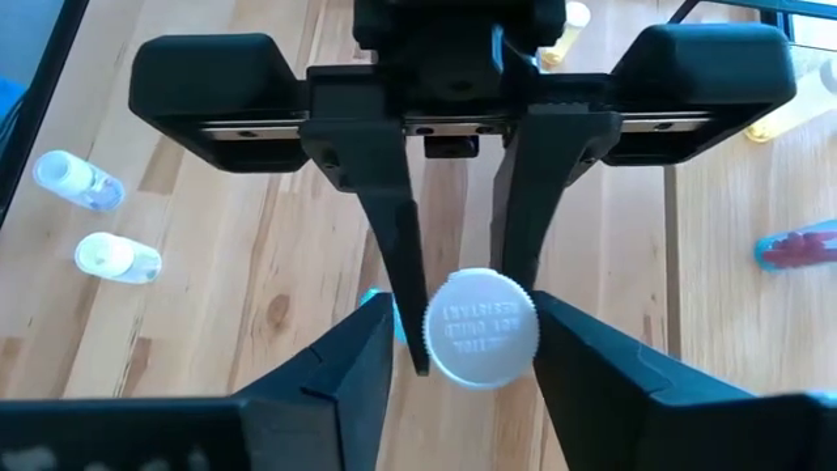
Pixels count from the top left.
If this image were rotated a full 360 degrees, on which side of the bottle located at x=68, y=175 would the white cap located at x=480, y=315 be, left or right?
right
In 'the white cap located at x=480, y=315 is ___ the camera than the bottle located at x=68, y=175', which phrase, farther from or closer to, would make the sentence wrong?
farther from
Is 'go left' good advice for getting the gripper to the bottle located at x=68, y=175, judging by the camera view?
yes
